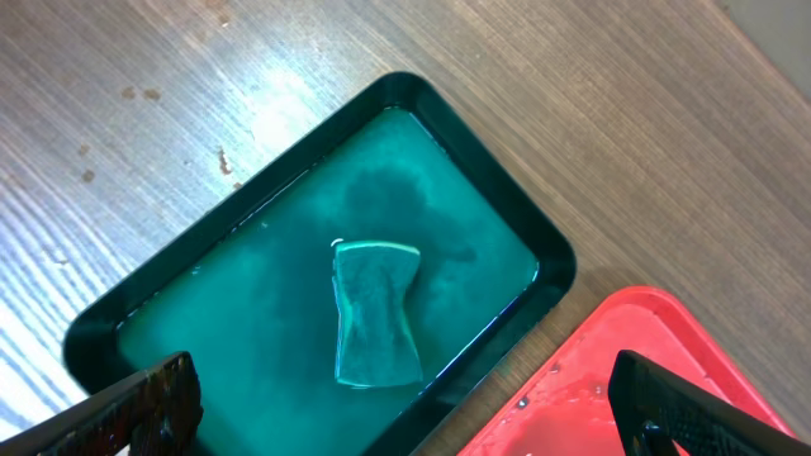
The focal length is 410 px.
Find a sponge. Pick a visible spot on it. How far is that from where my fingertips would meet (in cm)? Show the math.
Where the fingertips would meet: at (402, 374), depth: about 9.5 cm
Sponge: at (375, 265), depth: about 26.2 cm
Forward = object depth - fingertip depth = 26.2 - 9.5 = 16.7 cm
Right of the fingertips: about -1.9 cm
Down from the fingertips: about -1.1 cm
Total distance = sqrt(forward^2 + right^2 + down^2) = sqrt(16.7^2 + (-1.9)^2 + (-1.1)^2) = 16.8 cm
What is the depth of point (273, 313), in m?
0.275
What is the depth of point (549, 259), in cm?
29.8
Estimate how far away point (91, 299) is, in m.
0.260
